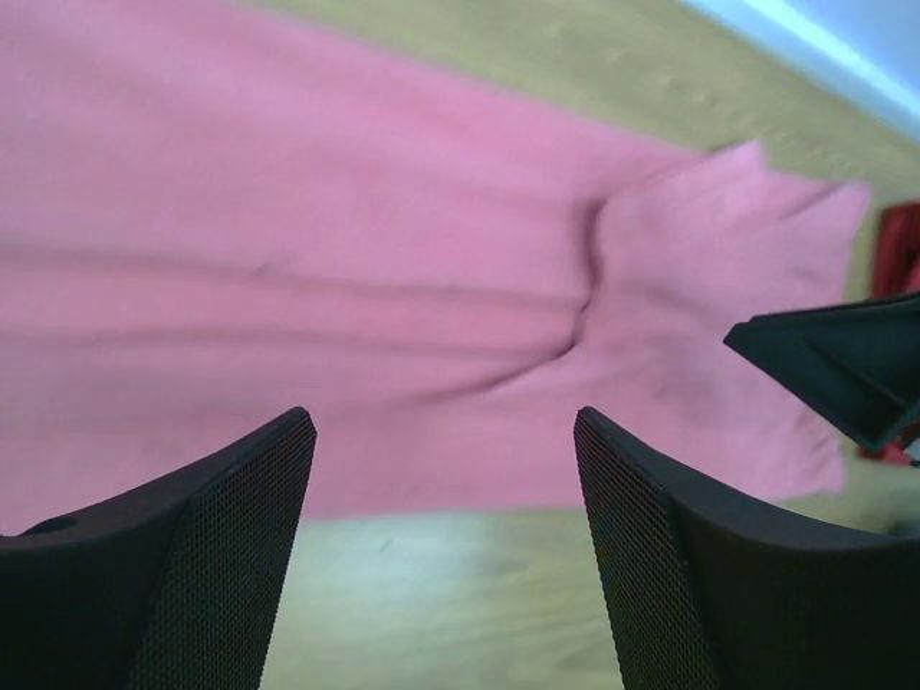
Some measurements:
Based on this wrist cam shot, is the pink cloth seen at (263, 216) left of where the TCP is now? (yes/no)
Yes.
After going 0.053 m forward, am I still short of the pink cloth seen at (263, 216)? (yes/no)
Yes.
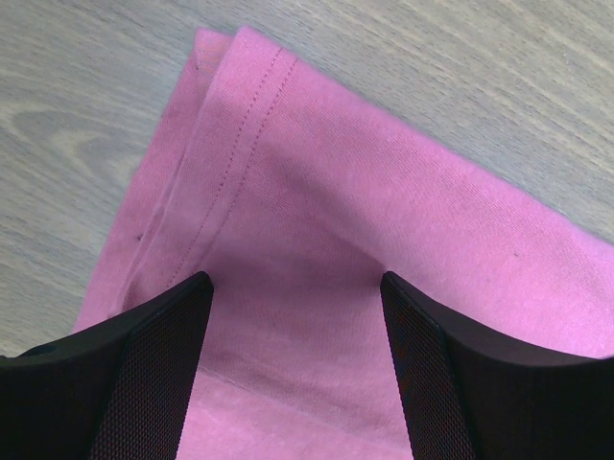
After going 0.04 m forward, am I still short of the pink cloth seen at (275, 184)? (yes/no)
No.
